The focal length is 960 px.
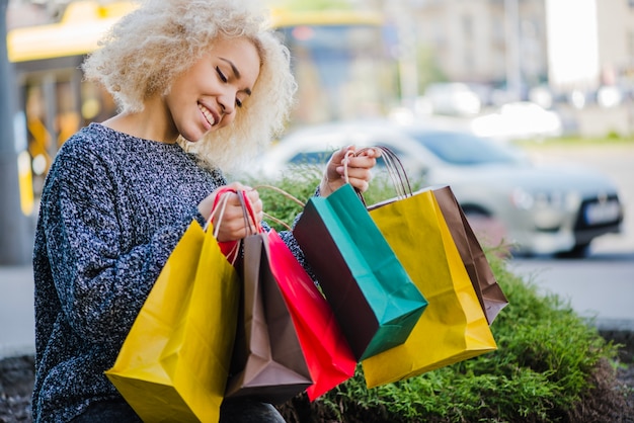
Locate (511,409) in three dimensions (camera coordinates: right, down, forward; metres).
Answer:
(0.64, 0.65, 3.16)

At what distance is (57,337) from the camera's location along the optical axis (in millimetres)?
2137

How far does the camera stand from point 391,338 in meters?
2.02

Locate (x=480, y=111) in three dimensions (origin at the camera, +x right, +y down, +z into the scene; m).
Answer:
(7.99, -4.87, 46.69)

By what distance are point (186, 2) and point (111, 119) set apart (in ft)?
1.12

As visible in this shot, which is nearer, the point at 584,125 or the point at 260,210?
the point at 260,210

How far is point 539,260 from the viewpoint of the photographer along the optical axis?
10289 mm

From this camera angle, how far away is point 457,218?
223cm

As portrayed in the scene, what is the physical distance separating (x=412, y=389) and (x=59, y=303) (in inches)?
55.6

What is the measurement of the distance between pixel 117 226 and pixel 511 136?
32.0 metres

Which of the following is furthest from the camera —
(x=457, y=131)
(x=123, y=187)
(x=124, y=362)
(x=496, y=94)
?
(x=496, y=94)

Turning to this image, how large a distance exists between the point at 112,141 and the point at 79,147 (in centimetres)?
10

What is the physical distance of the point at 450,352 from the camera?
2123 millimetres

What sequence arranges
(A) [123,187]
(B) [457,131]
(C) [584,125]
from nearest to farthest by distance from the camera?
1. (A) [123,187]
2. (B) [457,131]
3. (C) [584,125]

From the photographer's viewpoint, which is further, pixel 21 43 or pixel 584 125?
pixel 584 125

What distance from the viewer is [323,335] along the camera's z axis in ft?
6.49

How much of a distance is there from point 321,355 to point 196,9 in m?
0.90

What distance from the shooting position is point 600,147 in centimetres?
2783

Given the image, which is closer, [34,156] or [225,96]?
[225,96]

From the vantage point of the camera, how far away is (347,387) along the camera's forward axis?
3.18m

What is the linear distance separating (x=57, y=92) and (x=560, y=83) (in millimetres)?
50214

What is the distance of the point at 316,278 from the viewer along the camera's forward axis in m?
2.12

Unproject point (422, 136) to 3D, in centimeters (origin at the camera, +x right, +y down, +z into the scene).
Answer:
(117, -83, 1055)
